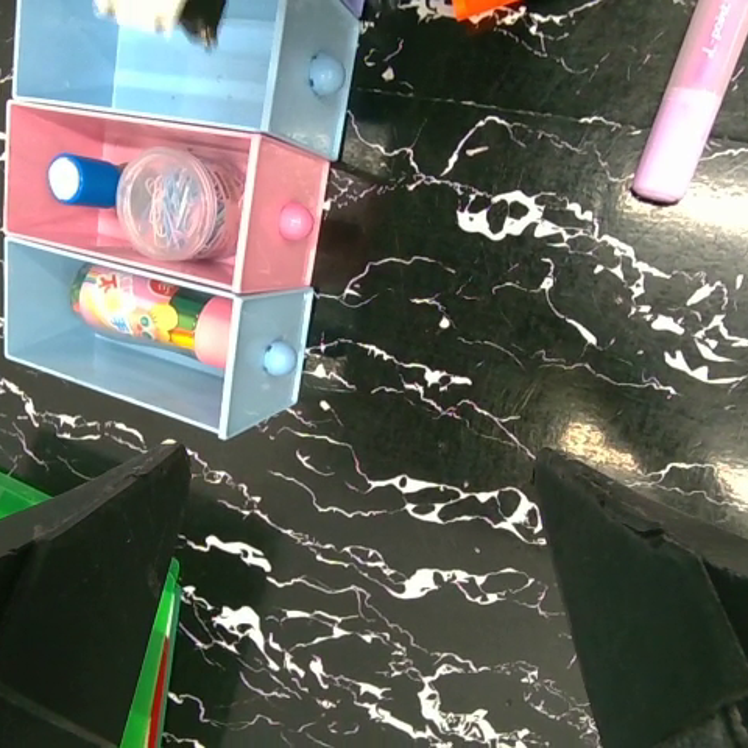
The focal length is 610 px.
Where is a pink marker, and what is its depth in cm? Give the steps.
Location: (658, 162)
Edge pixels: (668, 87), (719, 106)
Span in the image = √((719 - 668)² + (106 - 87)²) = 54 px
True span ≈ 2.3 cm
Depth = focal length · true span / span in the image = 610 · 2.3 / 54 = 26.0 cm
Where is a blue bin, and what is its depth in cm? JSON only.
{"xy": [278, 45], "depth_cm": 26.5}
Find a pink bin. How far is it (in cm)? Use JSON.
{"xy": [284, 178], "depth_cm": 30.6}
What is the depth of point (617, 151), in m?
0.290
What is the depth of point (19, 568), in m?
0.078
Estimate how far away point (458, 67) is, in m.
0.311
